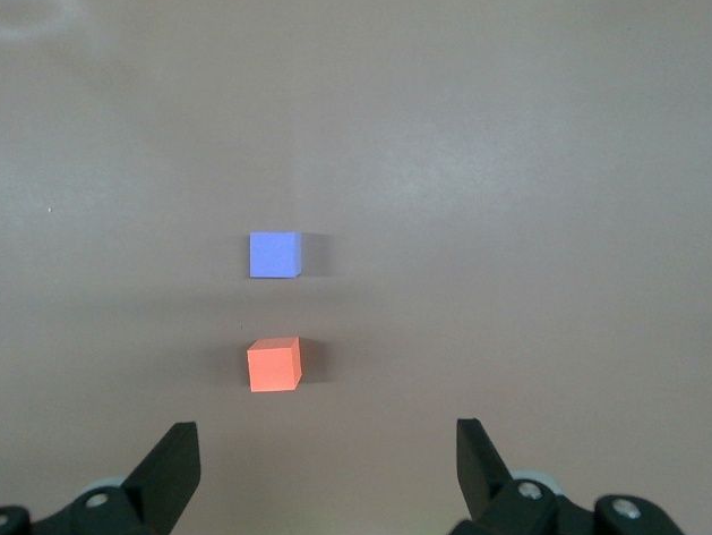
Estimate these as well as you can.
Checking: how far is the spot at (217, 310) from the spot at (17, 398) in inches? 14.2 in
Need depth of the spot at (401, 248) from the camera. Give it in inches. 25.2 in
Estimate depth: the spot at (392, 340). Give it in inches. 25.8 in
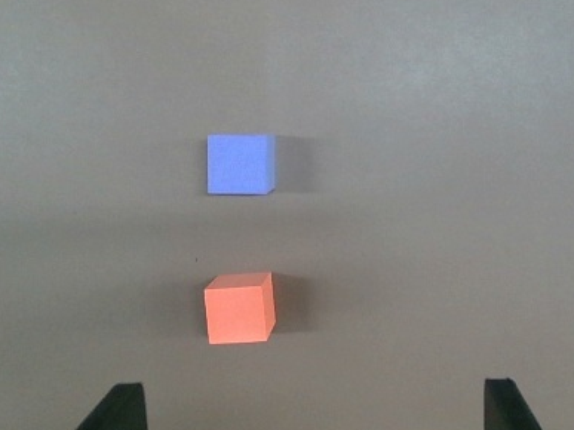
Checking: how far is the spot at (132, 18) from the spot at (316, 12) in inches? 8.1 in
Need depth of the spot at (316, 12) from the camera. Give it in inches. 24.2 in
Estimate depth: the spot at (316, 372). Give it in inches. 27.0 in
